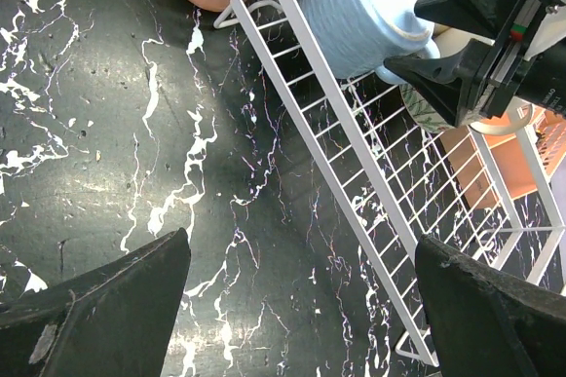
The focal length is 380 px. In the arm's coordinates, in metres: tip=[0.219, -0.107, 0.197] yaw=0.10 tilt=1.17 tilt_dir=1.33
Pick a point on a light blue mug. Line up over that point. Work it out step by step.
Light blue mug: pixel (358, 8)
Where the gripper would land: (157, 249)
Error right in the image ~ 0.100 m
Error up in the image ~ 0.182 m
Image right, in the arm's axes = (cos(yaw), sin(yaw)) = (cos(0.10), sin(0.10)) = (0.995, 0.100)
Image up, in the arm's axes = (-sin(yaw), cos(yaw)) = (-0.100, 0.995)
Move = error right * image right + error up * image up = 0.100 * (0.995, 0.100) + 0.182 * (-0.100, 0.995) = (0.081, 0.191) m
Goal = tip + move = (0.219, -0.107) + (0.081, 0.191) = (0.300, 0.084) m
Distance to move = sqrt(0.081**2 + 0.191**2) = 0.207 m
Lined up before the move (within 0.02 m)? 0.207 >= 0.02, so no
